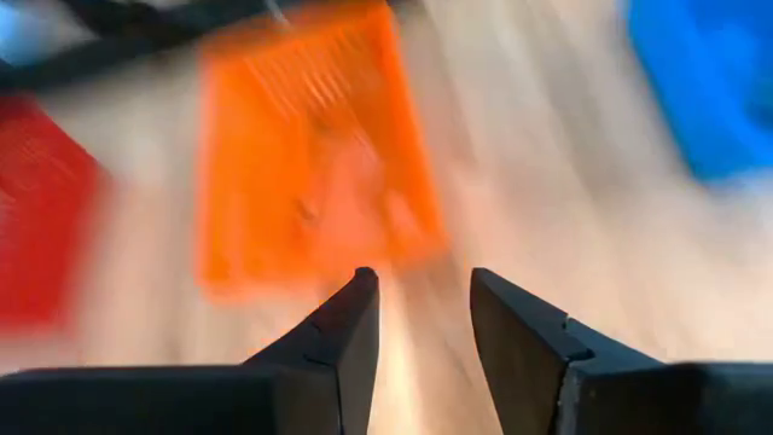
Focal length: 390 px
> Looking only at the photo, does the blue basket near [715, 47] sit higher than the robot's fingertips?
yes
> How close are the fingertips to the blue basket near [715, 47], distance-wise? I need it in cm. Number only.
23.0
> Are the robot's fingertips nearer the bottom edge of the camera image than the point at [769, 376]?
no
